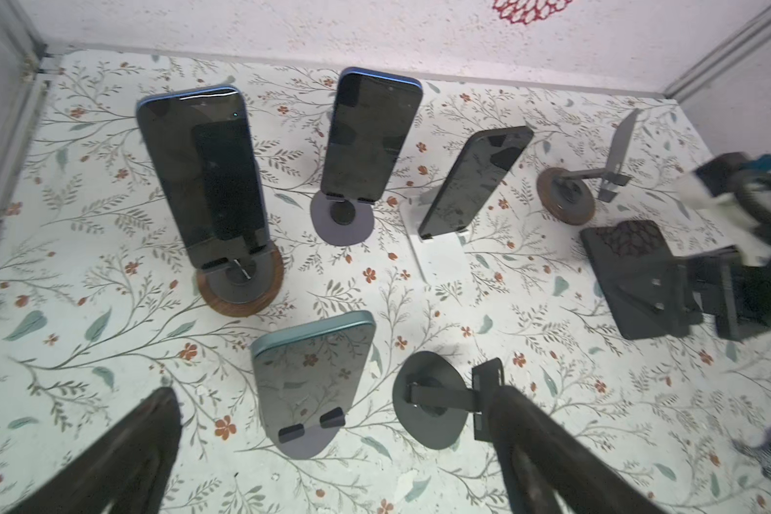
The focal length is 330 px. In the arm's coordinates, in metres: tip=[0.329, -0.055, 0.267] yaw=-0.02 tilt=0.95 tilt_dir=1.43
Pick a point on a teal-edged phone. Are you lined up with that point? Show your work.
Teal-edged phone: pixel (311, 374)
Going straight down, the gripper lands at: (300, 403)
Gap right in the picture ≈ 0.004 m
Gap up in the picture ≈ 0.016 m
Picture right, in the arm's axes = (cos(yaw), sin(yaw)) = (cos(-0.02), sin(-0.02)) = (1.000, -0.020)
Picture up, in the arm's axes = (-sin(yaw), cos(yaw)) = (0.020, 1.000)
Move = gap right × picture right + gap up × picture up = 0.004 × (1.000, -0.020) + 0.016 × (0.020, 1.000) = (0.004, 0.016) m
Target = tip + move = (0.329, -0.055) + (0.004, 0.016) = (0.333, -0.039) m
Length of the move = √(0.004² + 0.016²) = 0.016 m
Lined up (within 0.02 m)? 0.016 < 0.02, so yes
